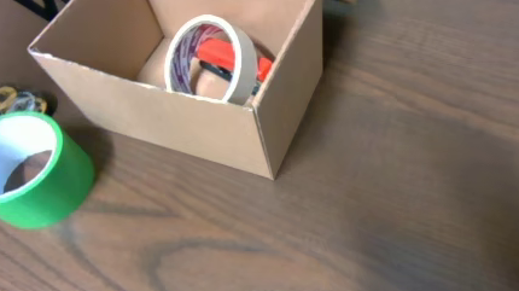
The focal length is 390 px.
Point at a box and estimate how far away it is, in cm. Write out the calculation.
Pixel: (98, 48)
Edge pixels: (66, 5), (316, 80)
Apparent size = √((316 − 66)² + (80 − 5)²) = 261 px
True size ≈ 21.5 cm
Distance from the camera = focal length × true size ÷ apparent size = 390 × 21.5 ÷ 261 = 32.1 cm
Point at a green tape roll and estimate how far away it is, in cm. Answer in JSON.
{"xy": [23, 133], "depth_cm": 34.6}
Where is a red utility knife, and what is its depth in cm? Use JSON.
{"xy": [216, 51], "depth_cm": 37.9}
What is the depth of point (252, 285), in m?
0.309
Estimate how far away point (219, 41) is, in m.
0.378
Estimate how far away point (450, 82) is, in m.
0.394
